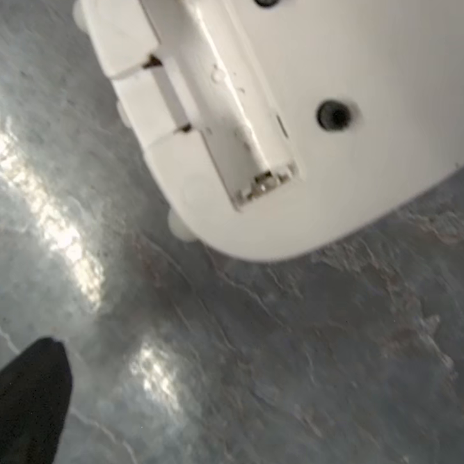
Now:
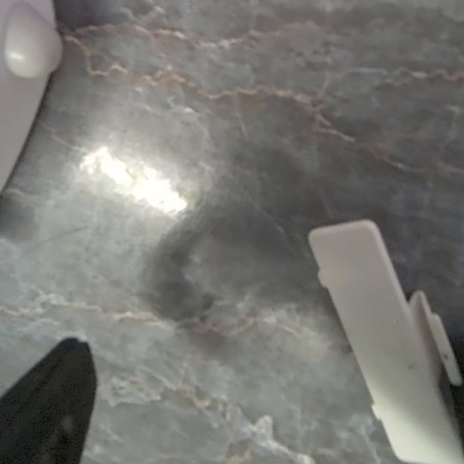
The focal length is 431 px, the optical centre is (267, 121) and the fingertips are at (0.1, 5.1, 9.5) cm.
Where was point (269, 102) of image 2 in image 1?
out of view
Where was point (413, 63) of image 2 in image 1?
out of view
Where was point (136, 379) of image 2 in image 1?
[348, 246]
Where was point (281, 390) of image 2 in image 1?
[458, 298]
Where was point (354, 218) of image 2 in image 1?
out of view
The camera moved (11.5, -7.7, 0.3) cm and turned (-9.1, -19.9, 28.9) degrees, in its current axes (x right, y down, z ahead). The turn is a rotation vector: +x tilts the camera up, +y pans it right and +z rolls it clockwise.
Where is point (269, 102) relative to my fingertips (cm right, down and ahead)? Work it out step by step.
Same point in image 1: out of view, so can't triangulate
Depth by eye ≈ 9.6 cm
Right of the camera = (x - centre x) * depth / focal length = (269 - 267) * 9.6 / 431 = 0.0 cm
Down from the camera = (y - centre y) * depth / focal length = (102 - 121) * 9.6 / 431 = -0.4 cm
From the fingertips = (right, down, depth) - fingertips = (0.0, -0.4, 9.6) - (0.1, 5.1, 9.5) = (-0.1, -5.5, 0.1) cm
Between the fingers? no
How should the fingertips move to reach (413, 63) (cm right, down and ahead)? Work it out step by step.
Same point in image 1: out of view, so can't triangulate
Depth by eye ≈ 8.8 cm
Right of the camera = (x - centre x) * depth / focal length = (413 - 267) * 8.8 / 431 = 3.0 cm
Down from the camera = (y - centre y) * depth / focal length = (63 - 121) * 8.8 / 431 = -1.2 cm
From the fingertips = (right, down, depth) - fingertips = (3.0, -1.2, 8.8) - (0.1, 5.1, 9.5) = (2.9, -6.3, -0.7) cm
Between the fingers? no
